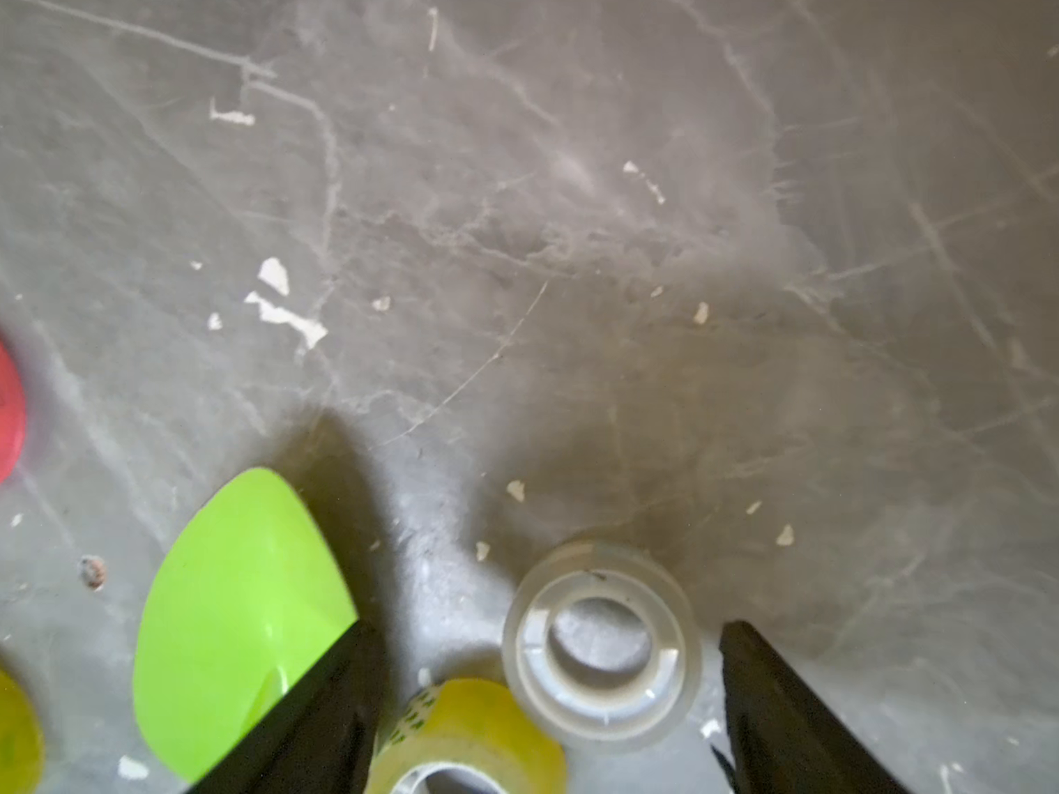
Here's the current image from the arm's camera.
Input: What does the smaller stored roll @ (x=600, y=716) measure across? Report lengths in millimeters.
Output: roughly 50 millimeters
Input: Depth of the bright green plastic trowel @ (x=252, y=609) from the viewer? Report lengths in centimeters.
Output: roughly 12.3 centimeters
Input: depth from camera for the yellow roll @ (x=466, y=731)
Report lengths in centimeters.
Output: roughly 11.2 centimeters
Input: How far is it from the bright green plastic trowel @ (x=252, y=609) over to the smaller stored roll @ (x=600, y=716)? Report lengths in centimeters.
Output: roughly 9.5 centimeters
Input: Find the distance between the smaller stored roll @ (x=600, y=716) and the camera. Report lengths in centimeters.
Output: roughly 12.1 centimeters
